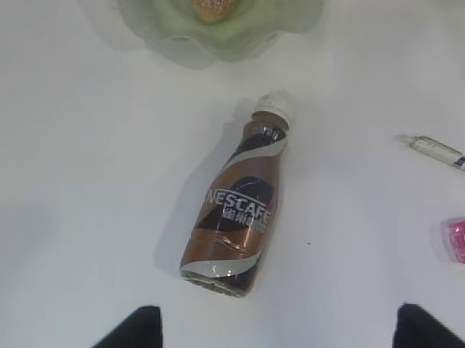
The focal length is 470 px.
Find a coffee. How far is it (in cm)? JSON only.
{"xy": [236, 205], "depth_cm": 34.9}
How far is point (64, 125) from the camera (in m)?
0.401
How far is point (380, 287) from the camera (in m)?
0.414
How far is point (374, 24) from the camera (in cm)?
46.3
